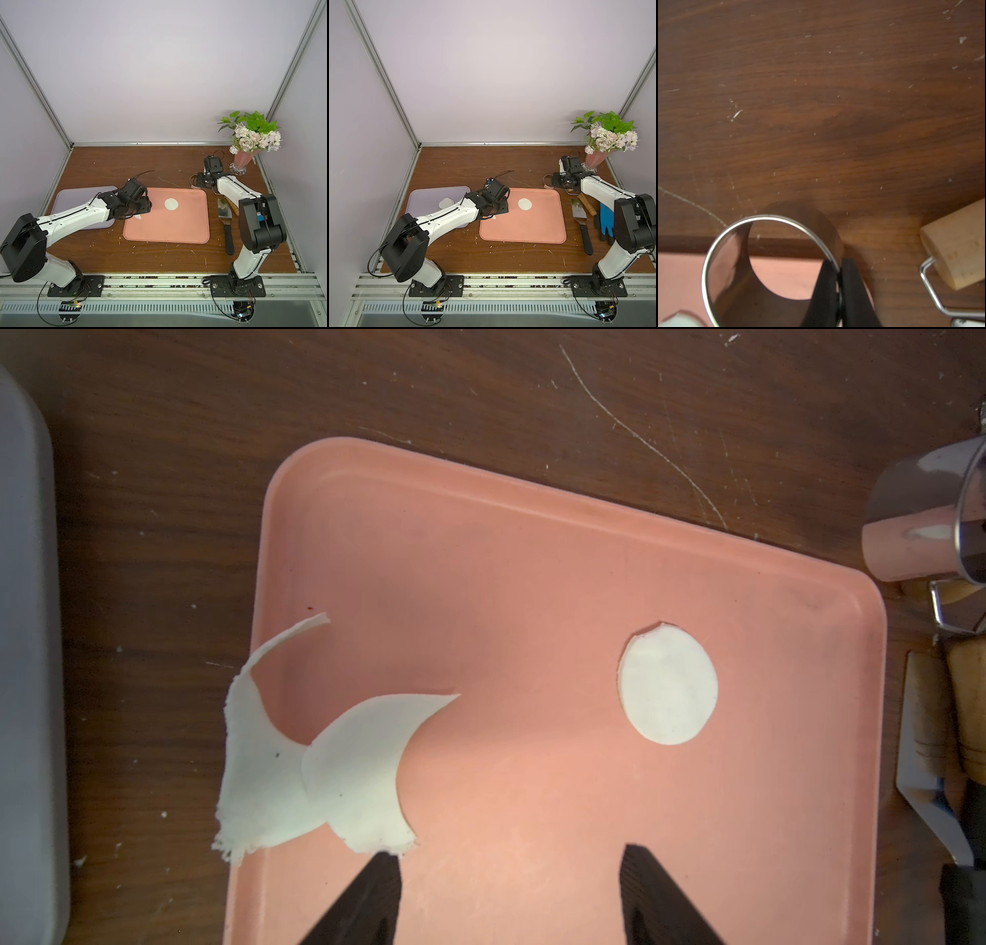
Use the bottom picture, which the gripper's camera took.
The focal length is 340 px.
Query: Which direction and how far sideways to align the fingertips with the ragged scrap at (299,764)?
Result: Left 8 cm
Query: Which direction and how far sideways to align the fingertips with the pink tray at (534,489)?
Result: Right 2 cm
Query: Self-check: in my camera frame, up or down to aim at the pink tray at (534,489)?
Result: Up
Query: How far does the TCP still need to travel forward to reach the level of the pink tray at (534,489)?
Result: 14 cm
